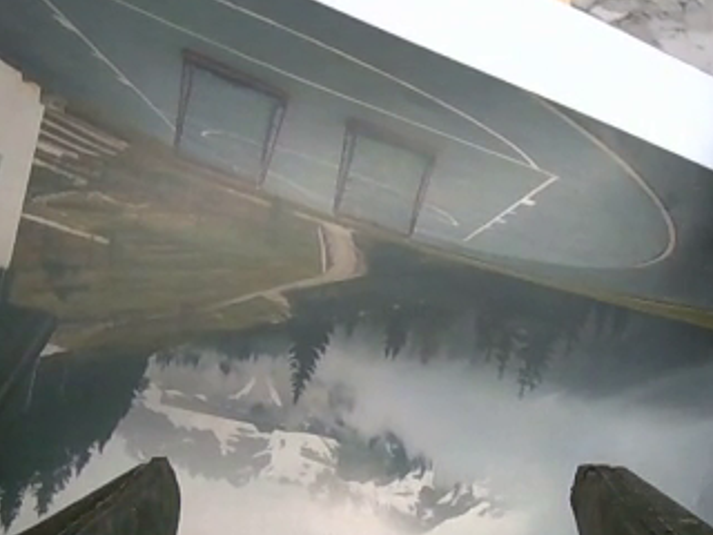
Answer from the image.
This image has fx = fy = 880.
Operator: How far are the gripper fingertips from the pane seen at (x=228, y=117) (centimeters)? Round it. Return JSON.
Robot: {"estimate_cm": 17}
